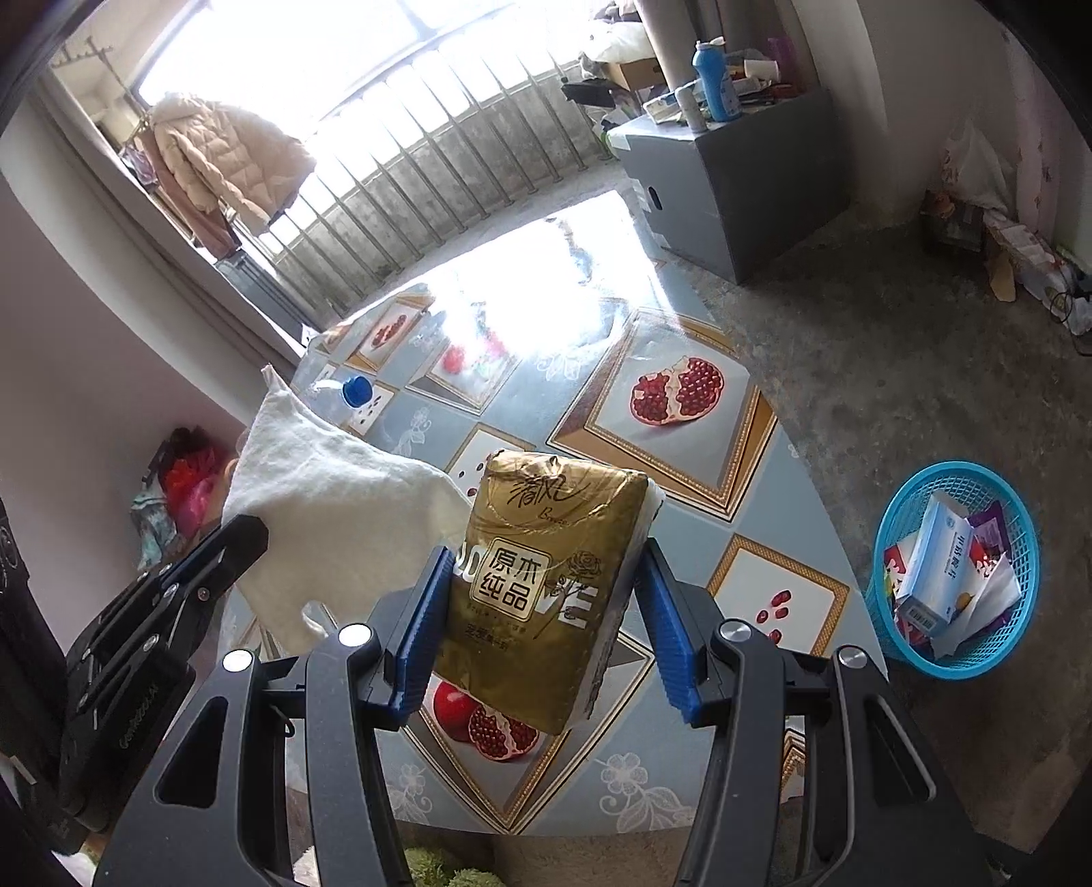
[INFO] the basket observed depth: 34.2 cm
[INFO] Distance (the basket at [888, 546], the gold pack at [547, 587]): 46.0 cm
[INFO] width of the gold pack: 4.6 cm
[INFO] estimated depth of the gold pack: 10.1 cm
